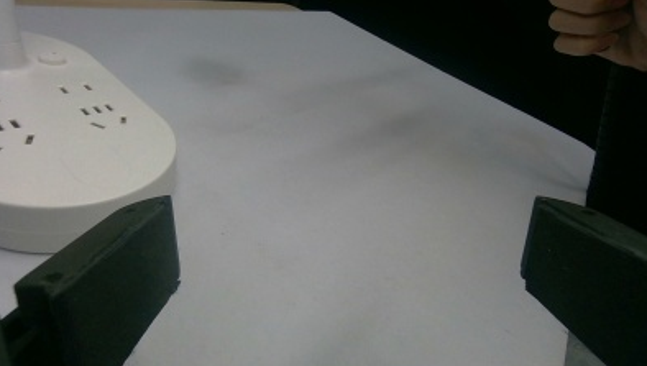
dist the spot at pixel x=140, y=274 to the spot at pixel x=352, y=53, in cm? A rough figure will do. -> Around 48 centimeters.
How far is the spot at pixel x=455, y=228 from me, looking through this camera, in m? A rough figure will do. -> The camera is 0.27 meters from the spot at pixel x=455, y=228.
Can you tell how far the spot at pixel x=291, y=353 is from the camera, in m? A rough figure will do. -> It's 0.16 meters away.
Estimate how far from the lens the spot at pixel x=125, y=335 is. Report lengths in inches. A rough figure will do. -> About 3 inches.
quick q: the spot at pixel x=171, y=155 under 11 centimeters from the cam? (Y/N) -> N
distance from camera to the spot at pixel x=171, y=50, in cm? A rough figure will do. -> It's about 35 centimeters away.
